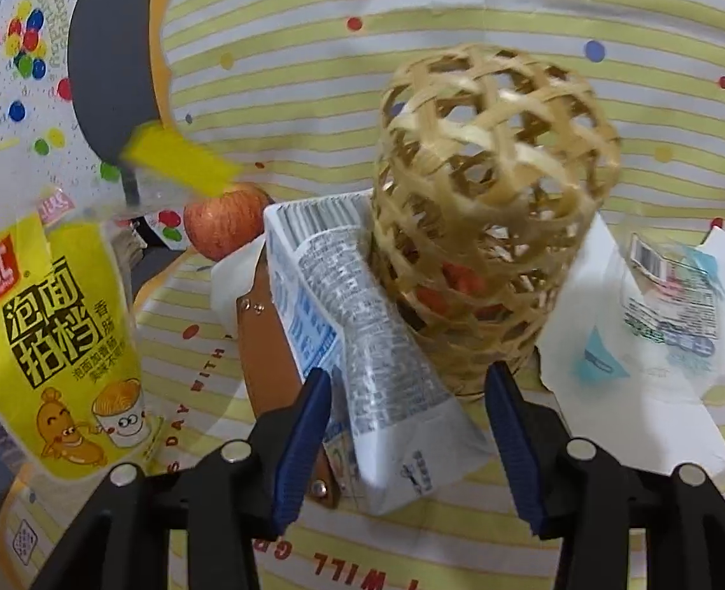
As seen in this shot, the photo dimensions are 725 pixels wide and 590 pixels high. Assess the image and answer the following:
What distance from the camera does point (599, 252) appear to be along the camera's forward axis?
0.696 feet

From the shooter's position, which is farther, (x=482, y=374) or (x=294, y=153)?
(x=294, y=153)

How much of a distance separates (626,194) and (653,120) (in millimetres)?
64

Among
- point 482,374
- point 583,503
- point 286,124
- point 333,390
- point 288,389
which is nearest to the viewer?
point 583,503

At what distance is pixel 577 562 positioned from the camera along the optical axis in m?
0.044

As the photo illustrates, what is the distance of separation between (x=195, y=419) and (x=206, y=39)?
0.275 meters

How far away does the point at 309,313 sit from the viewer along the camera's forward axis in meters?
0.134

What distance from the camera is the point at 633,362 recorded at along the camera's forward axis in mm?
168

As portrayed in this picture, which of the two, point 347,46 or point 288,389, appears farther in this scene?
point 347,46

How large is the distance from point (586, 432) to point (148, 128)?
0.425 meters

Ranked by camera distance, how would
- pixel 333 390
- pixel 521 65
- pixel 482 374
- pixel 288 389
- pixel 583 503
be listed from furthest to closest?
pixel 288 389 > pixel 482 374 > pixel 333 390 > pixel 521 65 > pixel 583 503

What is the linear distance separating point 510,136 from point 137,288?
1.201 ft

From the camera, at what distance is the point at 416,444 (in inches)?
3.81

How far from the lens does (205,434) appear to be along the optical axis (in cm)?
19.3

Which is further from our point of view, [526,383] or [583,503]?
[526,383]

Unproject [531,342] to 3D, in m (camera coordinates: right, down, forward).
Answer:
(0.065, 0.019, 0.141)

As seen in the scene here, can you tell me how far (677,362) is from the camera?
163 millimetres

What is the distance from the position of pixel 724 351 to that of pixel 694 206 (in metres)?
0.124

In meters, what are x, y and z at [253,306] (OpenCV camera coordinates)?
(-0.059, 0.006, 0.208)

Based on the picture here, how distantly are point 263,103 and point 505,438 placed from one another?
0.899ft

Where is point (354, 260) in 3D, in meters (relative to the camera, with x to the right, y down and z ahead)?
(-0.002, -0.010, 0.112)

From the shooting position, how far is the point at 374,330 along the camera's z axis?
104 mm

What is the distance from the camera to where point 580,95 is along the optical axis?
0.077 meters
